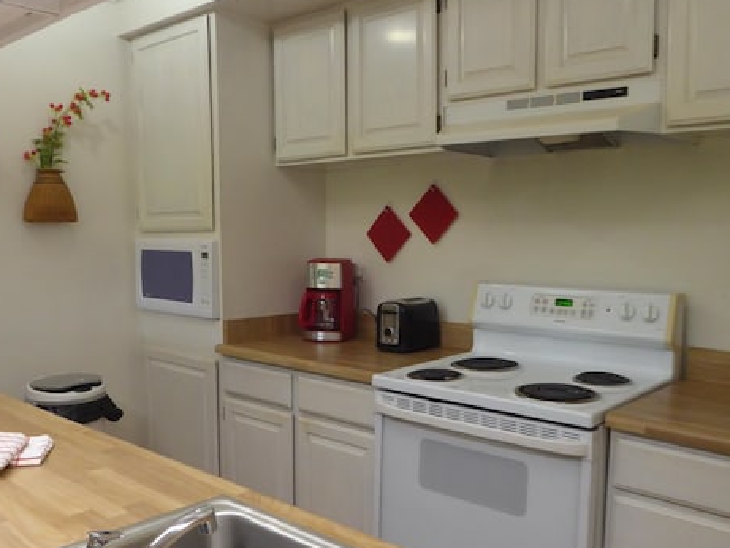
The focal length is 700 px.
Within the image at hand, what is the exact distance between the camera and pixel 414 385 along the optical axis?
210cm

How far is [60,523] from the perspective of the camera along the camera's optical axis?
1.10 m

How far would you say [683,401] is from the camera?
192cm

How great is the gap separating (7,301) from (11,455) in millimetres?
1666

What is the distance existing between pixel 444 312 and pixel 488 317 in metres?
0.30

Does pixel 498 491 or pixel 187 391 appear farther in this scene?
pixel 187 391

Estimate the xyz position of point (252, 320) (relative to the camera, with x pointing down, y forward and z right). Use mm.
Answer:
(201, 2992, -479)

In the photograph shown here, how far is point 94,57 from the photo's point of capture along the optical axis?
3057mm

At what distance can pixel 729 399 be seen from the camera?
1950 mm

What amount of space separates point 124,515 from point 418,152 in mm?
1748

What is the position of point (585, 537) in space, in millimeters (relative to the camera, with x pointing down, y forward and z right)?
(669, 1757, 559)

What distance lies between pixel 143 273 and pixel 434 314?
4.49 ft

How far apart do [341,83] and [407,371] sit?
3.89ft

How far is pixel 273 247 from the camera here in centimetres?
307

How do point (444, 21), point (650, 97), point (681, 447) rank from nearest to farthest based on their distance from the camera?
point (681, 447) → point (650, 97) → point (444, 21)

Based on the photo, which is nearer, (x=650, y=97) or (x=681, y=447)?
(x=681, y=447)

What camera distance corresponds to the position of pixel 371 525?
2341mm

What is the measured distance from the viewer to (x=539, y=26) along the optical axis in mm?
2213

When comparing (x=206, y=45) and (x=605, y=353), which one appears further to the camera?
(x=206, y=45)

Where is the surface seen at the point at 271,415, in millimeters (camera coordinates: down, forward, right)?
(547, 2688, -360)

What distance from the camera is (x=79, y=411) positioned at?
8.42 feet

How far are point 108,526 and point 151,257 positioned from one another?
87.1 inches

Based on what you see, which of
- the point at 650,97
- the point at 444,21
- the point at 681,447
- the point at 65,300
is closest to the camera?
the point at 681,447
